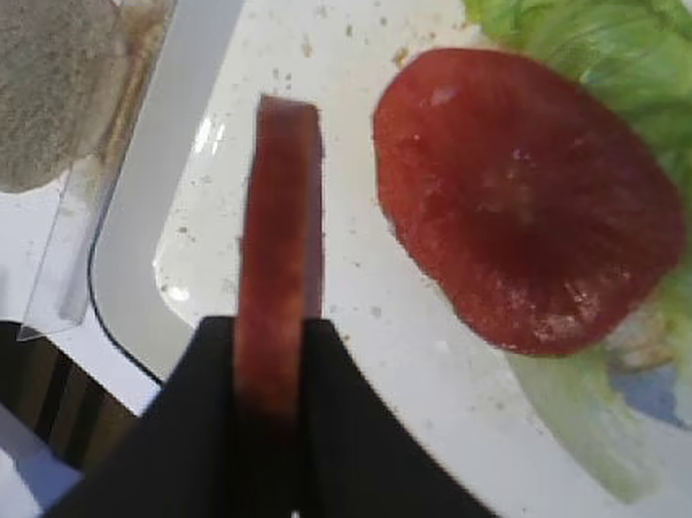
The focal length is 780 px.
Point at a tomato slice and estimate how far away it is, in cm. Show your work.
Position in the image: (527, 222)
Edges: (397, 75), (633, 310)
Size in pixels = sqrt((633 - 397)**2 + (310 - 75)**2) = 333 px
Physical size ~ 7.9 cm
Depth = focal length * physical size / size in pixels = 780 * 7.9 / 333 = 18.5 cm
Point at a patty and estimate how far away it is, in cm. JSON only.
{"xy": [280, 222], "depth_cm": 10.0}
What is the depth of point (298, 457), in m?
0.094
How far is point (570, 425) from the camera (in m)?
0.190
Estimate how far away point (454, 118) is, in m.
0.196
